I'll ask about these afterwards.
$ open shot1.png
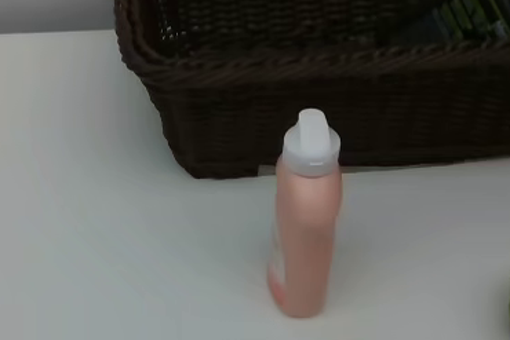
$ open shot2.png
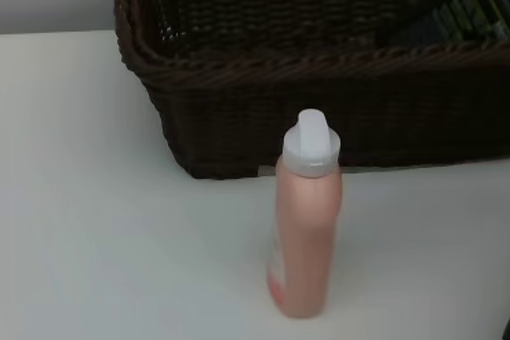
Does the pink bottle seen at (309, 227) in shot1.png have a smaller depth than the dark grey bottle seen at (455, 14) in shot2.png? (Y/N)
Y
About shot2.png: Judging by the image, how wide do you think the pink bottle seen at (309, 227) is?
1.2 inches
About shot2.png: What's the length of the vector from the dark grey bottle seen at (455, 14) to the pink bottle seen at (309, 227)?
7.3 inches
